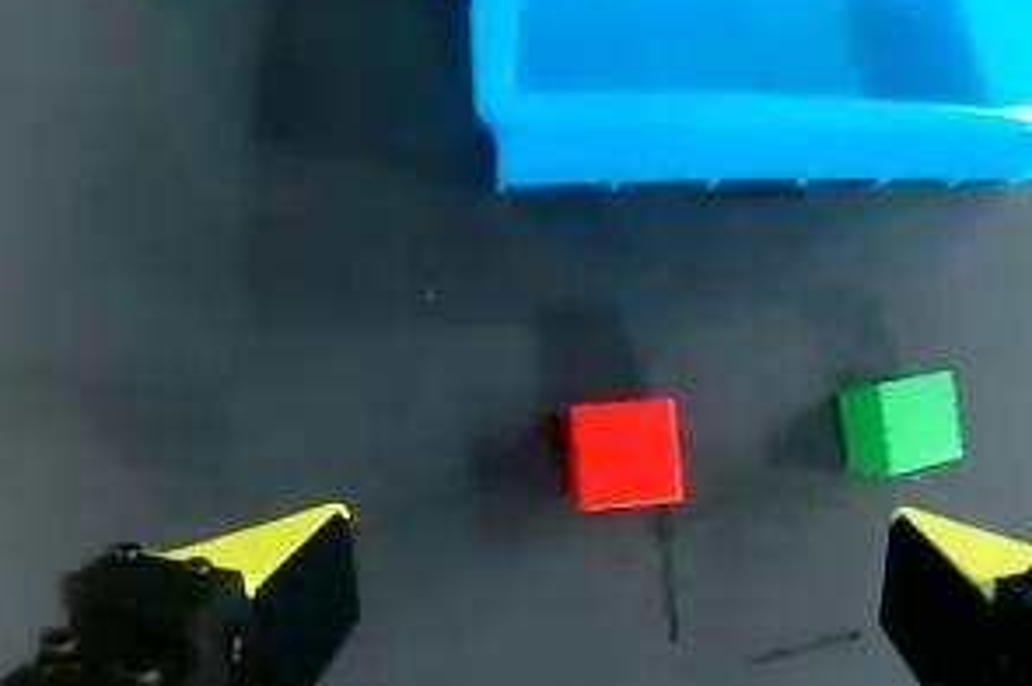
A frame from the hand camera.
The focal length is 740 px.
[request] Tell me how wide the red cube at (627, 463) is.
A) 11.1 cm
B) 5.8 cm
C) 3.1 cm
[reply] C) 3.1 cm
[request] Estimate the distance between the camera and the green cube at (900, 425).
A) 21.6 cm
B) 46.4 cm
[reply] A) 21.6 cm
